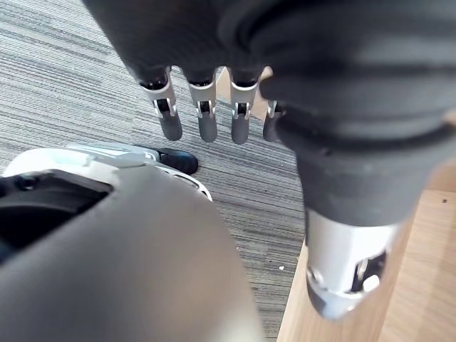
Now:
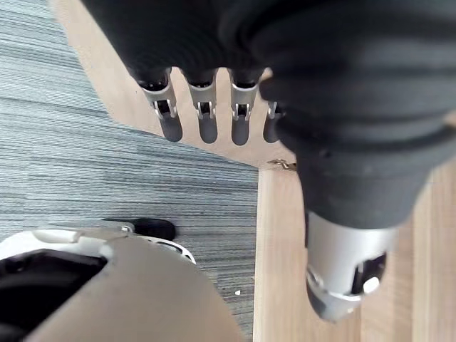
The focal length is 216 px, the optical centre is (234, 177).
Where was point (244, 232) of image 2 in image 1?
[299, 216]
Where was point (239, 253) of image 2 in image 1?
[290, 234]
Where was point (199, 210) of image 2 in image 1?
[264, 188]
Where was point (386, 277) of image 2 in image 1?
[425, 286]
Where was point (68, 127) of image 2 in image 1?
hidden
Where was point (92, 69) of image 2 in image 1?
hidden
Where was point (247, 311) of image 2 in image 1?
[286, 285]
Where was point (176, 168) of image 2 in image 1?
[252, 145]
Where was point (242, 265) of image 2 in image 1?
[290, 245]
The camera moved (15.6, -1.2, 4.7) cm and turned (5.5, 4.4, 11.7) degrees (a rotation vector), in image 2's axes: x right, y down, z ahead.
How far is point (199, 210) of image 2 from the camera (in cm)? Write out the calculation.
Same point in image 1: (264, 188)
Lens distortion: small
Without the rotation = (264, 188) rotated by (-5.5, -4.4, -11.7) degrees = (251, 204)
Disparity in x = 251 − 199 = 52 px
Pixels from centre = 251 − 234 = 17 px
Depth = (focal length × move right − pixels from centre × move ahead) ÷ disparity = (216 × 15.6 − 17 × 4.7) ÷ 52 = (3369.6 − 79.9) ÷ 52 = 3289.7 ÷ 52 = 63.3 cm
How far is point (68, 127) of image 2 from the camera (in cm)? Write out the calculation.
Same point in image 1: hidden, so can't triangulate
Depth by eye ≈ 54.5 cm
